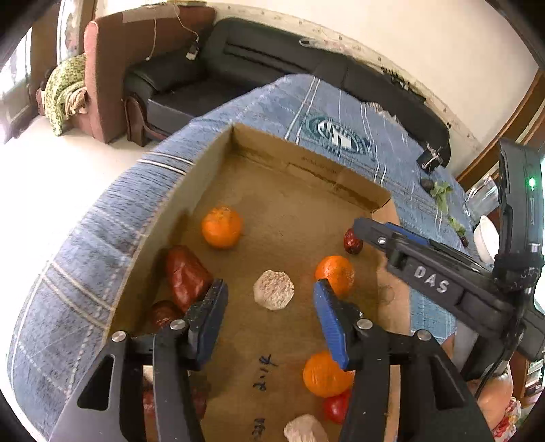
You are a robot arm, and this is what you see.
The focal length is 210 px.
- Tell me the distance from the viewpoint to the cardboard tray @ (292, 159).
A: 44 cm B: 22 cm
- B
- hey which is further back, the surface at (92, 221) or the surface at (142, 82)
A: the surface at (92, 221) B: the surface at (142, 82)
- B
- Is the surface at (396, 322) less than 7.2 cm away from where the picture was taken?
A: Yes B: No
- B
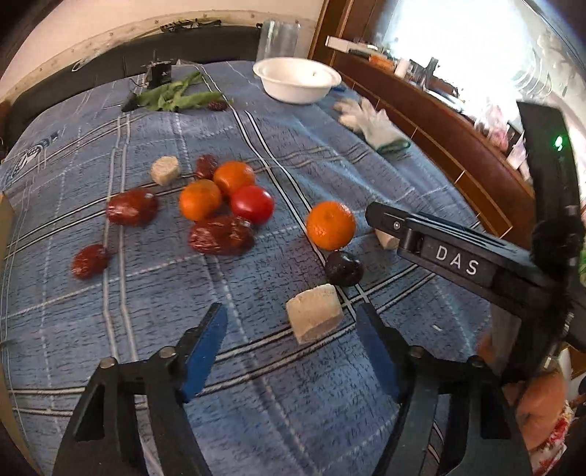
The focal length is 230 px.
- Tell me the distance from the viewpoint to the blue checked cloth @ (256, 121).
A: 33 cm B: 16 cm C: 23 cm
- C
- hey which is further back, the pale cut chunk @ (314, 318) or the dark plum @ (344, 269)
A: the dark plum B: the pale cut chunk
- A
- Is the surface at (260, 94) less than 10 cm away from where the picture was taken?
A: No B: Yes
- A
